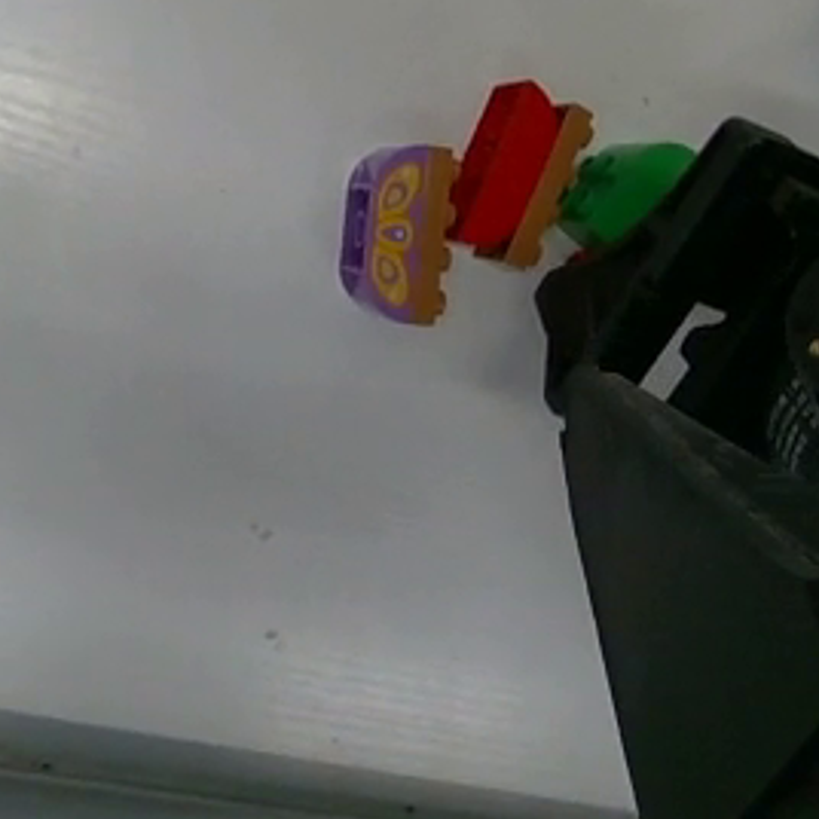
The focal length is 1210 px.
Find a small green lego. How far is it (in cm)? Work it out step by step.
Location: (624, 181)
Endpoints: (568, 235), (659, 144)
Size in pixels = √((659 - 568)² + (235 - 144)²) = 129 px
Real size ≈ 4.7 cm
Distance = focal length · real size / size in pixels = 1210 · 4.7 / 129 = 44.1 cm
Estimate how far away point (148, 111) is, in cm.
43.0
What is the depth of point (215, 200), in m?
0.437
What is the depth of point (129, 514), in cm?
43.7
